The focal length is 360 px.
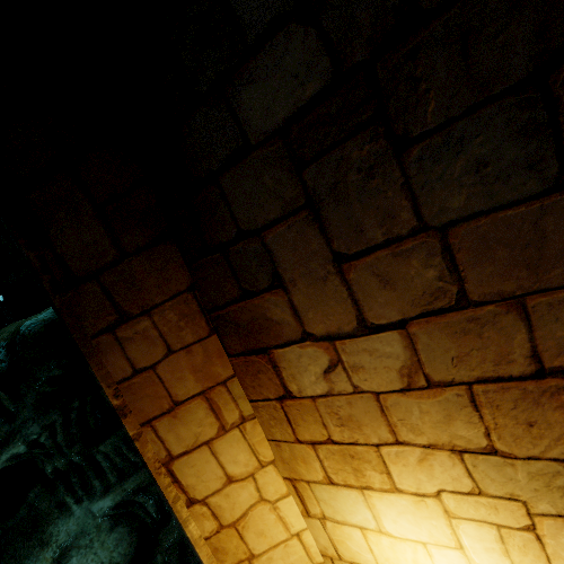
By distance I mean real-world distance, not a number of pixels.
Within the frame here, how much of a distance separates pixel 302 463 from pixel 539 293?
1.73 meters

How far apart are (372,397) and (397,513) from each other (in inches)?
31.7

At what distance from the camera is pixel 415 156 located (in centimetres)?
139

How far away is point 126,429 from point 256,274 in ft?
4.44

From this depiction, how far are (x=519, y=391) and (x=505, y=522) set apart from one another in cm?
75

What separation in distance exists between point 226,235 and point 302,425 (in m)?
1.25

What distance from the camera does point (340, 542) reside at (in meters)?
2.43

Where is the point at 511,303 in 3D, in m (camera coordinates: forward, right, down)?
(1.38, 0.83, 0.09)

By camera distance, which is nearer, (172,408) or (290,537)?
(172,408)

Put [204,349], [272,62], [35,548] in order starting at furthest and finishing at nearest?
[35,548] > [204,349] > [272,62]

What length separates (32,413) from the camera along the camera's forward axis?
5.13m

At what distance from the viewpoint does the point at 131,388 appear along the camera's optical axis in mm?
2272

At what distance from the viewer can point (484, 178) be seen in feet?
4.24

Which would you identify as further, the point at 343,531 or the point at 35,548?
the point at 35,548

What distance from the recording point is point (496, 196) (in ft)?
4.24

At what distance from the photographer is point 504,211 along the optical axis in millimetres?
1295

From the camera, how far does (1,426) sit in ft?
16.3

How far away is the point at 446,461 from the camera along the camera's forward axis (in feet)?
5.73

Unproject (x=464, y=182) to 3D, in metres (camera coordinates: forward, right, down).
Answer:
(1.33, 0.63, -0.34)

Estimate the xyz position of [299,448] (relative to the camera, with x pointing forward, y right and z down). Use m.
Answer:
(2.30, 0.11, 1.10)

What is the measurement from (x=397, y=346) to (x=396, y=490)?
0.93 m

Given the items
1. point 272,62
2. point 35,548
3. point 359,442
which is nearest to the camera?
point 272,62

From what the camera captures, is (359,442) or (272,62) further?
(359,442)
